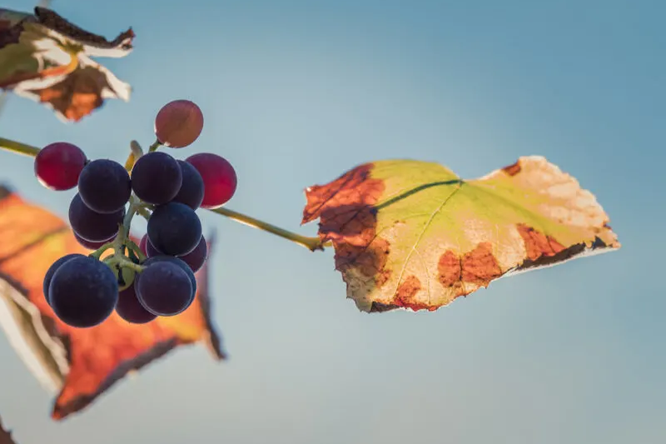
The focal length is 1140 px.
range to the dried leaf at (x=451, y=228):
27.8 cm
range to the dark purple grape at (x=84, y=292):
21.8 cm
range to the bunch of purple grapes at (x=108, y=211):
23.8 cm
range to the red grape at (x=215, y=179):
25.5 cm
range to point (x=189, y=322):
34.6 cm
range to point (x=78, y=367):
33.0 cm
line length the red grape at (x=215, y=179) to the dried leaf at (x=451, y=228):
6.2 cm
depth at point (x=557, y=249):
27.9 cm
